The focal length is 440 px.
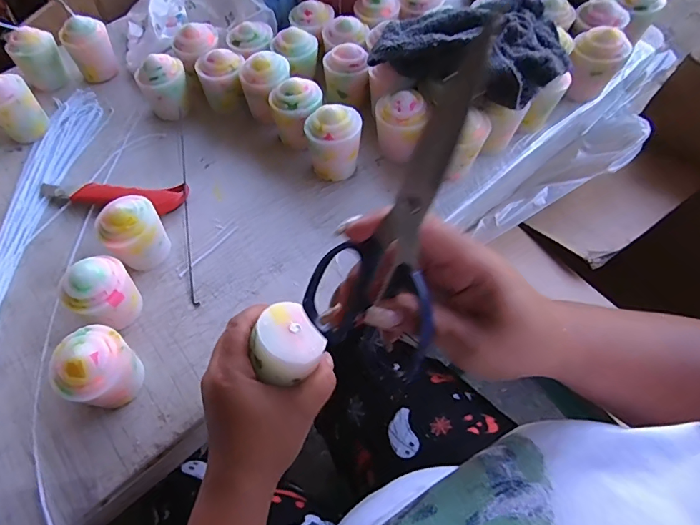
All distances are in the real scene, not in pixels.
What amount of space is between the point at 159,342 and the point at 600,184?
57.6cm

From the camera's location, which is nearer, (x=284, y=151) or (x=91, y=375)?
(x=91, y=375)

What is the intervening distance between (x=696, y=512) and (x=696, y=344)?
0.431ft

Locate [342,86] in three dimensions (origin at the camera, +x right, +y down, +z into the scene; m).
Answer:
(-0.010, -0.207, 0.520)

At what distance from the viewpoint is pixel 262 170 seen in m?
0.50

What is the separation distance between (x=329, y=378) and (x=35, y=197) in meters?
0.41

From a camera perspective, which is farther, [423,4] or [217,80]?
[423,4]

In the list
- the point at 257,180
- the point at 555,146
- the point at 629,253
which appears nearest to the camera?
the point at 257,180

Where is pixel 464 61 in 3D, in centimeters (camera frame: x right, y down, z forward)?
(10.9, -19.5, 44.1)

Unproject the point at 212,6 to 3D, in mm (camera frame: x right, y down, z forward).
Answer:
(-189, -347, 585)

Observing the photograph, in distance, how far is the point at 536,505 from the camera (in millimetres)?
233

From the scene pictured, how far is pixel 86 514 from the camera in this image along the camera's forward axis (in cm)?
32.2

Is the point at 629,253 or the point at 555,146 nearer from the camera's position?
the point at 555,146

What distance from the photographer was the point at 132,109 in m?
0.55

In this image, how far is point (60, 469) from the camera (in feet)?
1.09

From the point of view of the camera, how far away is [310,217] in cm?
46.4

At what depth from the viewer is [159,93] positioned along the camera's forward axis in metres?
0.50

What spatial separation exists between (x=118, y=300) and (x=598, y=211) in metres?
0.57

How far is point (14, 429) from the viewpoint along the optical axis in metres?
0.34

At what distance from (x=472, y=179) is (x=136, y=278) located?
366 mm

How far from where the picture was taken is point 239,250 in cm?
44.2

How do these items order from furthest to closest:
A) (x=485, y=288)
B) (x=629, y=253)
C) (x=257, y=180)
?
(x=629, y=253) → (x=257, y=180) → (x=485, y=288)

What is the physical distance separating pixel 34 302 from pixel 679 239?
837mm
